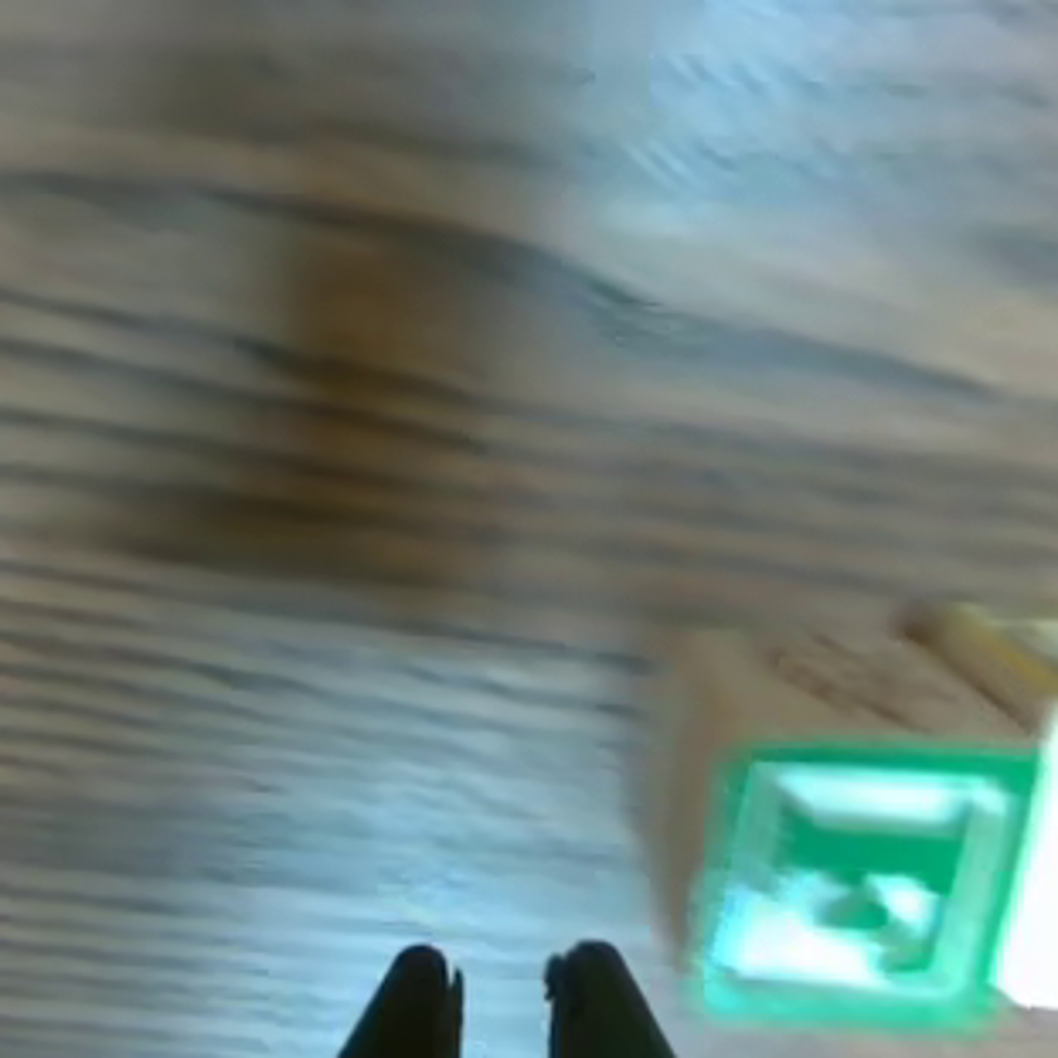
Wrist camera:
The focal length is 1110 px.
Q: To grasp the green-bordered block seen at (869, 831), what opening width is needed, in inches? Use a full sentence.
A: The physical width of the green-bordered block seen at (869, 831) comes out to 1.0in.
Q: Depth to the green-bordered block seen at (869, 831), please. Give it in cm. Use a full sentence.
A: The green-bordered block seen at (869, 831) has a depth from the camera of 9.2cm.
